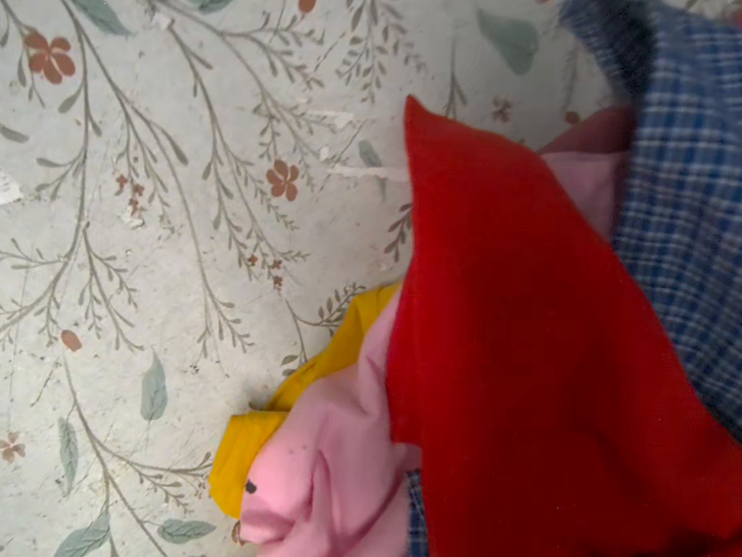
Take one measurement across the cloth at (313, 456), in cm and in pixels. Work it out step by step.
Physical size ≈ 5.7 cm
Opposite edges: (253, 463), (410, 445)
Apparent size = √((410 − 253)² + (463 − 445)²) = 158 px
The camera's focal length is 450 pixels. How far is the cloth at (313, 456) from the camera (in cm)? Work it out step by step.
Distance from the camera = focal length × physical size / apparent size = 450 × 5.7 / 158 = 16.2 cm
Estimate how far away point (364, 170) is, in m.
0.19
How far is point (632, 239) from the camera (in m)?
0.16
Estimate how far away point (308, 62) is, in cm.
17.5
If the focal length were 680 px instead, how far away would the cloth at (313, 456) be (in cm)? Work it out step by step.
Distance from the camera = focal length × physical size / apparent size = 680 × 5.7 / 158 = 24.5 cm
